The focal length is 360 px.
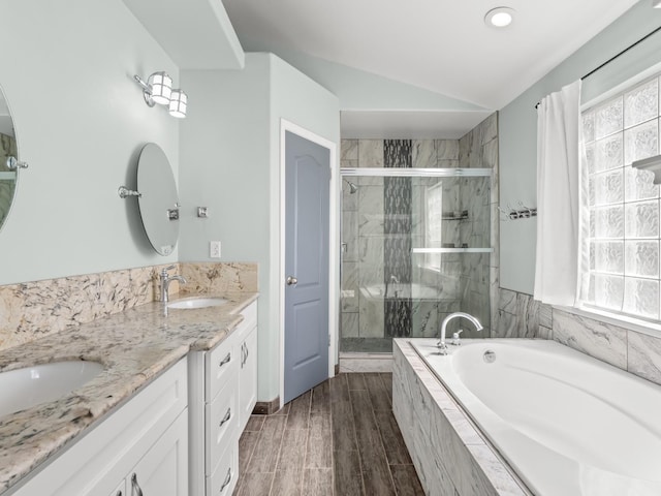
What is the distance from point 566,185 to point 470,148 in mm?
1733

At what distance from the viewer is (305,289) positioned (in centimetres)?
291

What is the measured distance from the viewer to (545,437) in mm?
1919

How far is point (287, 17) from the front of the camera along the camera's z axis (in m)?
2.75

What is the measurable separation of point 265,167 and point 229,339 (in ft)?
4.47

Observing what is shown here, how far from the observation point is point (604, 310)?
211 centimetres

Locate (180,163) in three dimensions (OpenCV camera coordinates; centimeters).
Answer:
(-108, -61, 262)

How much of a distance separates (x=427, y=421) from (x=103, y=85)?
2.19 meters

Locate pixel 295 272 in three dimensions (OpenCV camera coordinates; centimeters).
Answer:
(-27, 19, 283)

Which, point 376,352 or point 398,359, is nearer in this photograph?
point 398,359

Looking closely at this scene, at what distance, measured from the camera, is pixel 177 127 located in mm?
2570

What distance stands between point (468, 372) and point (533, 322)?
78cm

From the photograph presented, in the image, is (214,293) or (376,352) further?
(376,352)

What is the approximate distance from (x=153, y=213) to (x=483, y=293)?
281cm

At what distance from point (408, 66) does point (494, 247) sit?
1.74m

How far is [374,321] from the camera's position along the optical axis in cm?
350

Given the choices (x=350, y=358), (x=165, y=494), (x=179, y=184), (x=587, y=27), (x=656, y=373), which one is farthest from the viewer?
(x=350, y=358)

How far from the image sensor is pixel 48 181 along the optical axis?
136 centimetres

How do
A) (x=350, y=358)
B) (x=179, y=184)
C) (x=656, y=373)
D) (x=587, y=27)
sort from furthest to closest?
(x=350, y=358) > (x=179, y=184) > (x=587, y=27) > (x=656, y=373)

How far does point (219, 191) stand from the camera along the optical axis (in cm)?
262

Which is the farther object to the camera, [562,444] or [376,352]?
[376,352]

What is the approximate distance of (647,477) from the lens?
1.46 m

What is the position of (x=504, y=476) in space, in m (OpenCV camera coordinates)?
(0.51, 0.67, 1.06)
